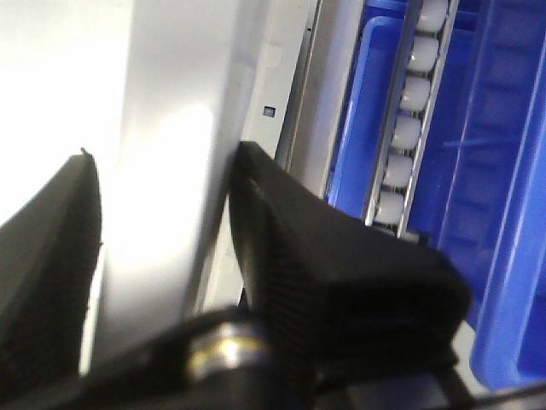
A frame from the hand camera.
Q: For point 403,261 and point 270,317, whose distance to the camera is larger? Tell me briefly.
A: Point 270,317, by depth.
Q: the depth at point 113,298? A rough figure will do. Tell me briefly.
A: Depth: 96mm.
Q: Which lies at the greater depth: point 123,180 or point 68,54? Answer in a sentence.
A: Point 68,54 is the more distant one.
